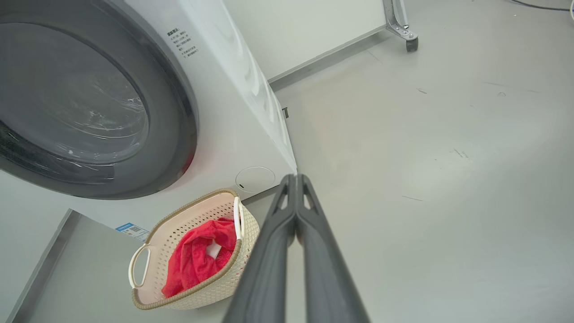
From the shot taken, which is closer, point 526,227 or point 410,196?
point 526,227

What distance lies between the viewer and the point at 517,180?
15.92 inches

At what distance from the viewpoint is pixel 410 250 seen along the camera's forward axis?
16.39 inches

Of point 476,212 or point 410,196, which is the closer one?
point 476,212

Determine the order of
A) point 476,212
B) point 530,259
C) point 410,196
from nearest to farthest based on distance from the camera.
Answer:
point 530,259, point 476,212, point 410,196

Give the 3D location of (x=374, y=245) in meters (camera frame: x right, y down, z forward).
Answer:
(0.182, 0.174, 0.452)

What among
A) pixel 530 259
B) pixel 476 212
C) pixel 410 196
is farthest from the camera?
pixel 410 196

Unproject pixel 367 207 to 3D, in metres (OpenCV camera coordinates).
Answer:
(0.188, 0.108, 0.507)

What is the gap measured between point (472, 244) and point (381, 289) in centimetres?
17.8

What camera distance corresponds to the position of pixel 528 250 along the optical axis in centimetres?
33.4

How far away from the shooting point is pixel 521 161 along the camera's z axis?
0.420 meters

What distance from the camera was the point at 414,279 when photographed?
383mm

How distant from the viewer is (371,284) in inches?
16.11

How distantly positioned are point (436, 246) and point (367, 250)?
0.124m

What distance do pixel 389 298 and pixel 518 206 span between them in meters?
0.284

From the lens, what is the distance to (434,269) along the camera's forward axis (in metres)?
0.379

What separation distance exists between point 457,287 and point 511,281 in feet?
0.257

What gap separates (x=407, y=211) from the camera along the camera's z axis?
0.467 meters

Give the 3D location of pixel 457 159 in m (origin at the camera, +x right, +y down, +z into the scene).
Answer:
(0.382, -0.002, 0.483)

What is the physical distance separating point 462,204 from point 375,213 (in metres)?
0.164

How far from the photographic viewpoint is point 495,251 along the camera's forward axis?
35.5 cm

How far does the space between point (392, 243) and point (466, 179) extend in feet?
0.678
